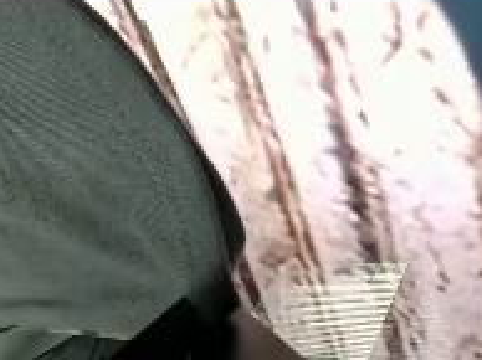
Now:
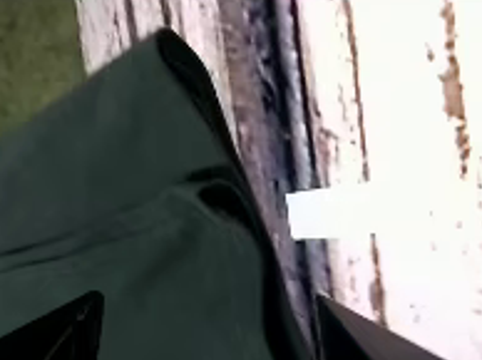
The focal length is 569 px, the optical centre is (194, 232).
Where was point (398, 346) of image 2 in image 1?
on the gripper
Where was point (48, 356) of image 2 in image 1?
on the gripper
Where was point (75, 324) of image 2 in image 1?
on the gripper
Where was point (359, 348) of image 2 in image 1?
on the gripper
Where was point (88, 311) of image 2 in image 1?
on the gripper
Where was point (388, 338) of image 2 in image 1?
on the gripper
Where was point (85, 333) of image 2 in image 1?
on the gripper
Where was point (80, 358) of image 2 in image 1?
on the gripper
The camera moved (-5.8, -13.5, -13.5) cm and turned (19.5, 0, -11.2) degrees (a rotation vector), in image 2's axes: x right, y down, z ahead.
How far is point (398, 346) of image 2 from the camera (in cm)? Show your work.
Match in image 1: it moves with the camera, so can't triangulate
Estimated depth ≈ 12.7 cm
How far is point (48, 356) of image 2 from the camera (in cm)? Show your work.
Match in image 1: it moves with the camera, so can't triangulate
Estimated depth ≈ 12.5 cm
